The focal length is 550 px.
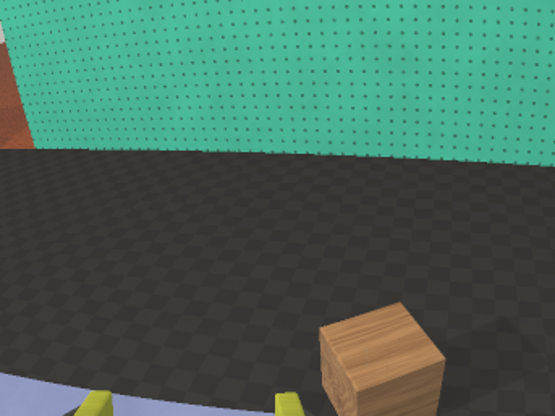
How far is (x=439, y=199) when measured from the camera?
1.236 feet

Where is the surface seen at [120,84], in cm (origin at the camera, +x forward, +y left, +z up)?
(66.3, 19.9, 15.7)

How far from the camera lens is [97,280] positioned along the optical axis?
33.2 centimetres

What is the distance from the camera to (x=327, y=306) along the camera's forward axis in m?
0.293

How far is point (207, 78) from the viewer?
62.6cm

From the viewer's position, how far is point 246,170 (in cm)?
44.5

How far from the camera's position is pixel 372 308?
0.945 ft

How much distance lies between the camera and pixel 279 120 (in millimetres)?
630

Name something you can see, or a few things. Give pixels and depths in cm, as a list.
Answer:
- block (381, 373): 19.9 cm

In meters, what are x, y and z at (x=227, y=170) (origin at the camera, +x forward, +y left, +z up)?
(0.449, 0.041, 0.031)

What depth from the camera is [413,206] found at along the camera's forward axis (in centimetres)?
37.3
